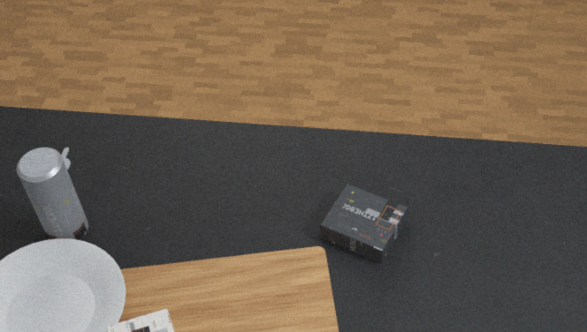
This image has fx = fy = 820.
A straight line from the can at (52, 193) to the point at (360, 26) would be 1.600 m long.
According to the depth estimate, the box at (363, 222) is 0.997 m from the camera.
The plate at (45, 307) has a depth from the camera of 0.965 m.
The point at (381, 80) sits 2.260 m from the camera.
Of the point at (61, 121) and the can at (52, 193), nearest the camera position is the can at (52, 193).
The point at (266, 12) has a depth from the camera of 2.474 m.
